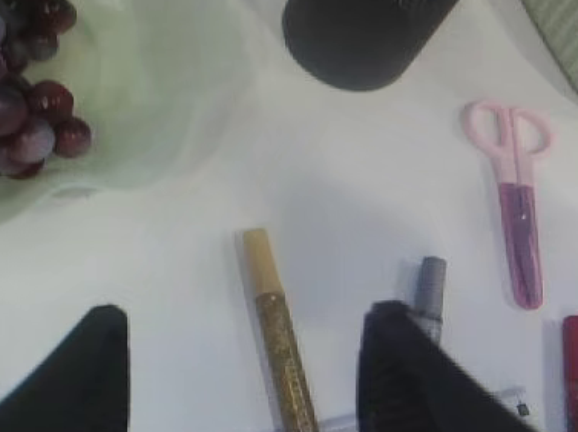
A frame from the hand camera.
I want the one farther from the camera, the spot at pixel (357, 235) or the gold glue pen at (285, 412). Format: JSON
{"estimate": "spot at pixel (357, 235)"}
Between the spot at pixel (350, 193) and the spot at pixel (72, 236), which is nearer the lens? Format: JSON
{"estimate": "spot at pixel (72, 236)"}
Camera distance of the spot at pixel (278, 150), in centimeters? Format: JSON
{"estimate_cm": 38.7}
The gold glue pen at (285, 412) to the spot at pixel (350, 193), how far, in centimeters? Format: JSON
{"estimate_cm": 11.8}
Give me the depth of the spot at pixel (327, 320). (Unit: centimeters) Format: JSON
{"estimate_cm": 35.5}
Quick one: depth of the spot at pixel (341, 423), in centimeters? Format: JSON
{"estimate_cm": 33.5}
